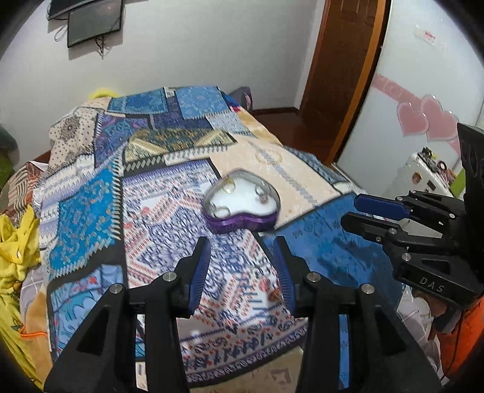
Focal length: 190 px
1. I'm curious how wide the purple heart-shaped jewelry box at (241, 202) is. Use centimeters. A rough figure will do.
10 cm
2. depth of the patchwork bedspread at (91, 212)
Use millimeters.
The depth is 222 mm.
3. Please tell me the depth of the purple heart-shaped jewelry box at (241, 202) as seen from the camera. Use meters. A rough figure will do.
The camera is 0.25 m from the purple heart-shaped jewelry box at (241, 202).
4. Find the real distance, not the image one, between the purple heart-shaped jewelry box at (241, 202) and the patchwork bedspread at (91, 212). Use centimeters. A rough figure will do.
About 24 cm apart.
